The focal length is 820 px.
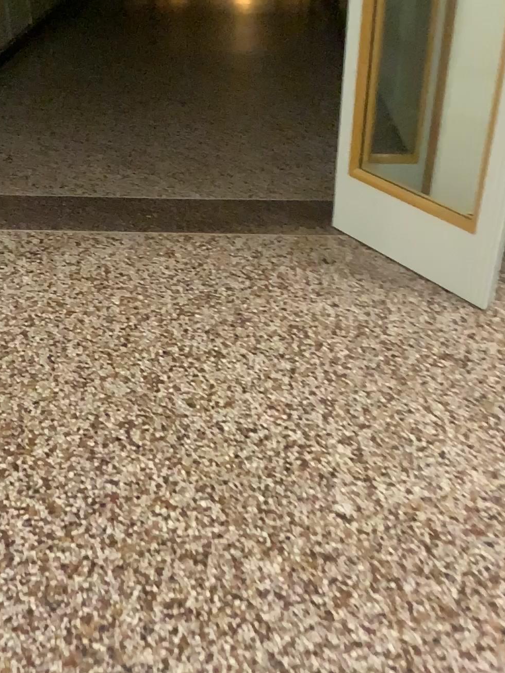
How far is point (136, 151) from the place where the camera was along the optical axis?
4493 mm

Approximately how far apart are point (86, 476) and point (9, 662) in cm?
59

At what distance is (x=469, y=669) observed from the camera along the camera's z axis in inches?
65.3

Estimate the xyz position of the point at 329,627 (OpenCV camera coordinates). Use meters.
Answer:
(0.17, 0.63, 1.75)

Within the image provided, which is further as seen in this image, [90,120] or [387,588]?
[90,120]

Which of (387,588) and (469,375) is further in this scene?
(469,375)

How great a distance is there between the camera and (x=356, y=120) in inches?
132

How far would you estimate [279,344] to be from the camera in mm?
2766

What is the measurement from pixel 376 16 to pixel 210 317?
1309 millimetres

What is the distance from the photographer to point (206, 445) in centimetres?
230

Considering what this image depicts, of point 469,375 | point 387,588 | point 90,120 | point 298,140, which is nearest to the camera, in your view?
point 387,588

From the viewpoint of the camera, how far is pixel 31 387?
253cm

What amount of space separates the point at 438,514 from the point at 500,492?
20cm

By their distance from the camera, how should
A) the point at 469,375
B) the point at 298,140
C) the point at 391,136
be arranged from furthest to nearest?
the point at 298,140
the point at 391,136
the point at 469,375

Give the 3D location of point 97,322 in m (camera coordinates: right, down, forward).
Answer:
(-0.54, -0.05, 2.89)

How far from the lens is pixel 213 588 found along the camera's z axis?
185 centimetres

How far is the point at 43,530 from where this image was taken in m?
2.00

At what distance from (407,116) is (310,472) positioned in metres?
2.04

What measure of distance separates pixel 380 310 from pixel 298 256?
0.54 metres

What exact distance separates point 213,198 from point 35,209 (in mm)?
806

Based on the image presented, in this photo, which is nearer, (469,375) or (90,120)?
(469,375)

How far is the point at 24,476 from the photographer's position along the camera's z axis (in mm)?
2169

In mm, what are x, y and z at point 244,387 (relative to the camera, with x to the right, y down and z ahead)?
(-24, 159, 2543)
